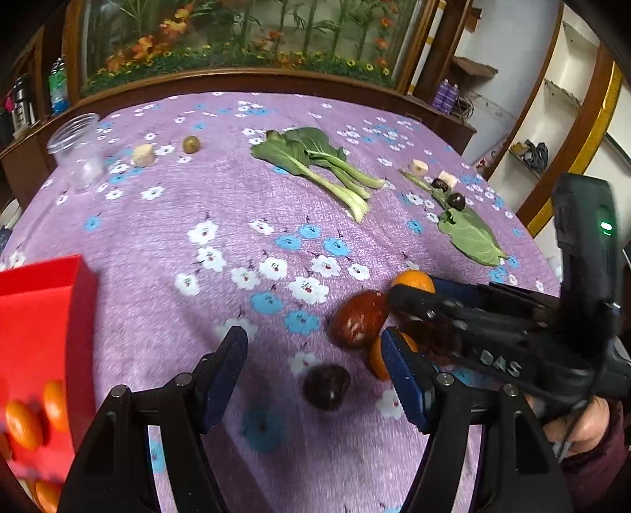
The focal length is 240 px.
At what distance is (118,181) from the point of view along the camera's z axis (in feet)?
0.68

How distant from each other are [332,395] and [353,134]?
0.41m

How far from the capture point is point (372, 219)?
24.0 cm

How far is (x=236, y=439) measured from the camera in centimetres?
10.5

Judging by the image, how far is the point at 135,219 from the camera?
0.18 m

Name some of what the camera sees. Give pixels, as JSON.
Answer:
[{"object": "red box", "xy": [47, 316]}]

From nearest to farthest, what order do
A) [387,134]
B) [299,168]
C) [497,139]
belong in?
[299,168] < [387,134] < [497,139]

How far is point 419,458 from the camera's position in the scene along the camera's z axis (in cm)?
11.2

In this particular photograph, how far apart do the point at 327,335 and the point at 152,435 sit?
13.5cm

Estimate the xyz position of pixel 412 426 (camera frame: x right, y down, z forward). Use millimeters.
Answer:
(66, 107, 127)

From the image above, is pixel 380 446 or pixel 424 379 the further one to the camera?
pixel 380 446

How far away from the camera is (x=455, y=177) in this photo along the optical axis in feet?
1.30

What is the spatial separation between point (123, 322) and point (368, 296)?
173mm

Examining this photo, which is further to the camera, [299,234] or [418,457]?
[299,234]

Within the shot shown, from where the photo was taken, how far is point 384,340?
0.11m

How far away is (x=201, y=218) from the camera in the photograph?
7.76 inches

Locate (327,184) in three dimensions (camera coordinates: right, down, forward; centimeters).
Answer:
(1.4, -8.5, 24.2)

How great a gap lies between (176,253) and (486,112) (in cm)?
186.4
